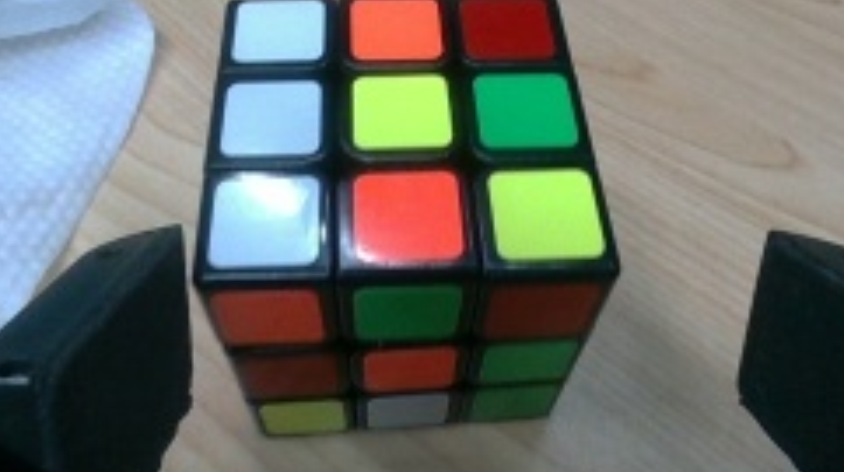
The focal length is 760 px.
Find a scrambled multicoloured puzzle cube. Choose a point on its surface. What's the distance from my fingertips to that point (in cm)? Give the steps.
Where the fingertips would meet: pixel (451, 284), depth ≈ 11.2 cm
Scrambled multicoloured puzzle cube: pixel (404, 274), depth ≈ 10.0 cm
Ahead = object depth - fingertip depth = 10.0 - 11.2 = -1.2 cm
Right of the fingertips ≈ -0.7 cm
Down from the fingertips ≈ -0.2 cm
Straight-line distance = √(ahead² + right² + down²) = √((-1.2)² + (-0.7)² + (-0.2)²) = 1.4 cm
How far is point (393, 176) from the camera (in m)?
0.103
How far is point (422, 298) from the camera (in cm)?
10.3
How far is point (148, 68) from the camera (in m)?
0.196
